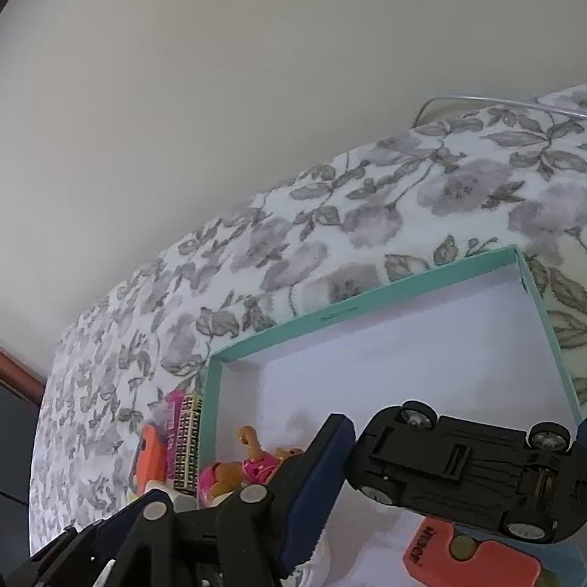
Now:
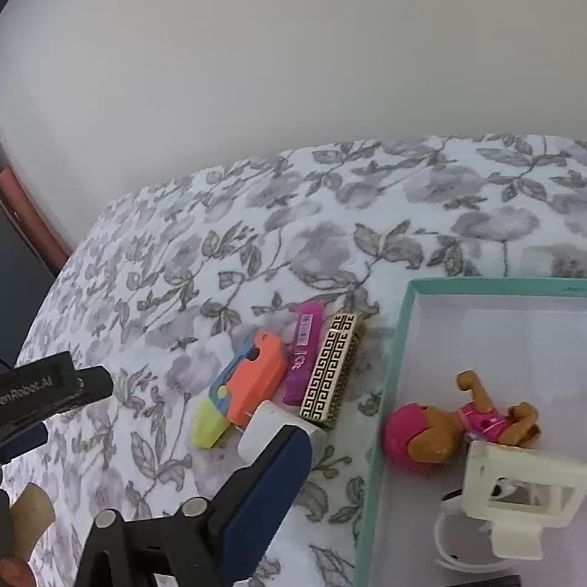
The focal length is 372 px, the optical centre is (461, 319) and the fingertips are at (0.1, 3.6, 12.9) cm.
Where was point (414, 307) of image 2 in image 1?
[222, 377]
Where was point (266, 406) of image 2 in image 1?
[151, 485]
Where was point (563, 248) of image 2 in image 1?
[343, 270]
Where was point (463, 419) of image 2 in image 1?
[243, 470]
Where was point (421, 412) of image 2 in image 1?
[213, 471]
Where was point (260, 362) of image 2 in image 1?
[147, 450]
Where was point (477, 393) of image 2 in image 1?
[252, 445]
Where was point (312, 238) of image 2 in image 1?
[176, 331]
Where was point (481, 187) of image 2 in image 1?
[286, 233]
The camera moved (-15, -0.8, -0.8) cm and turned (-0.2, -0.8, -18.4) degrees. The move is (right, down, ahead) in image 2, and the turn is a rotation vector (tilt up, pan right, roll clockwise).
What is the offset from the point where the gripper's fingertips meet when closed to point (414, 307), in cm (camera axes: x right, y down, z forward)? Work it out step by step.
In image 1: (222, 377)
Lens distortion: too large to triangulate
Estimated depth ≈ 25.0 cm
Right of the camera = (x − centre x) × depth ÷ focal length = (414 − 461) × 25.0 ÷ 372 = -3.2 cm
Down from the camera = (y − centre y) × depth ÷ focal length = (307 − 319) × 25.0 ÷ 372 = -0.8 cm
From the fingertips = (right, down, depth) − fingertips = (-3.2, -0.8, 25.0) − (0.1, 3.6, 12.9) = (-3.3, -4.4, 12.1) cm
If I closed now, would that point be between the fingertips? no
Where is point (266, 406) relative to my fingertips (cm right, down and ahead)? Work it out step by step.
In image 1: (151, 485)
Lens distortion: too large to triangulate
Estimated depth ≈ 20.5 cm
Right of the camera ≈ -12.1 cm
Down from the camera ≈ 5.4 cm
From the fingertips = (right, down, depth) − fingertips = (-12.1, 5.4, 20.5) − (0.1, 3.6, 12.9) = (-12.2, 1.8, 7.6) cm
If I closed now, would that point be between the fingertips? no
